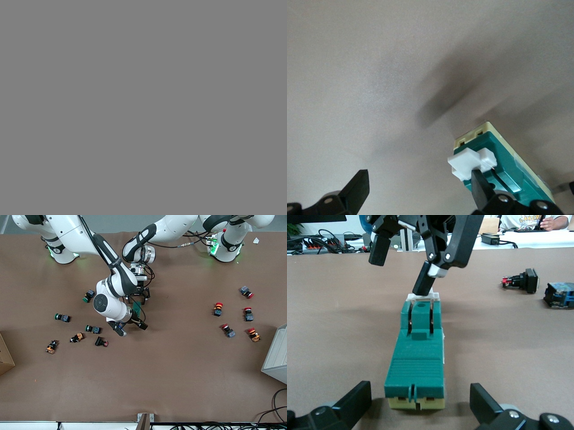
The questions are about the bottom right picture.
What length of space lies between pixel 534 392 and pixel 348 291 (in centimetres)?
34.7

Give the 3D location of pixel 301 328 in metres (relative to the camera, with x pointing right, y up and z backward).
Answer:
(-0.182, -0.005, -0.240)

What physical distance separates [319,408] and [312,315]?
8.12 inches

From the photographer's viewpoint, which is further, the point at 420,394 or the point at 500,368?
the point at 500,368

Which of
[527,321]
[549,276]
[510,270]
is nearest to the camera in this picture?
[527,321]

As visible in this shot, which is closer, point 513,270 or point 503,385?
point 503,385

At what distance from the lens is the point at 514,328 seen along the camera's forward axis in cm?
22.7

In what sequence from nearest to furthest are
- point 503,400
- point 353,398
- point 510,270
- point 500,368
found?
point 353,398, point 503,400, point 500,368, point 510,270

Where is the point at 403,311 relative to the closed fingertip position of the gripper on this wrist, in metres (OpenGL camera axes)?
(-0.018, 0.075, -0.009)

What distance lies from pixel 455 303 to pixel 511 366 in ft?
0.486

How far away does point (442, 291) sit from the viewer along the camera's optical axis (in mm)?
336

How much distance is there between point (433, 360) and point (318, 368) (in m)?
0.125

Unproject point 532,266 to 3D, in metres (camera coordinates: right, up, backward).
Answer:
(0.268, 0.154, -0.459)

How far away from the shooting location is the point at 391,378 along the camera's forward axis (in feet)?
0.410

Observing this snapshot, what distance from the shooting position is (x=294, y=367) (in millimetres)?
179

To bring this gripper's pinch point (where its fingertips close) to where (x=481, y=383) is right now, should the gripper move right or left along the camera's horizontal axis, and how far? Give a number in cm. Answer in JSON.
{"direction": "right", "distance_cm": 5.5}

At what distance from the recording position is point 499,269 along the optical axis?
447mm

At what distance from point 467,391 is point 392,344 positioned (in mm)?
102

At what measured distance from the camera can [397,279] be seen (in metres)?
0.397

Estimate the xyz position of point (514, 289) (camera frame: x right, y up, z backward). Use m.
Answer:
(0.159, 0.068, -0.335)

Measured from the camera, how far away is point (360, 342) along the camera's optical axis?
0.212m

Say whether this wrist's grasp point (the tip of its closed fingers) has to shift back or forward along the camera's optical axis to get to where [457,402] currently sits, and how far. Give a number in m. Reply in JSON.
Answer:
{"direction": "back", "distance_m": 0.023}

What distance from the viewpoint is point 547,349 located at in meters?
0.192

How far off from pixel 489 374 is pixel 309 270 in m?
0.543

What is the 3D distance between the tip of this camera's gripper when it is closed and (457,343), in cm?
7.0

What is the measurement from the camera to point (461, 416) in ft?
0.432

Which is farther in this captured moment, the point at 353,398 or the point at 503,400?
the point at 503,400
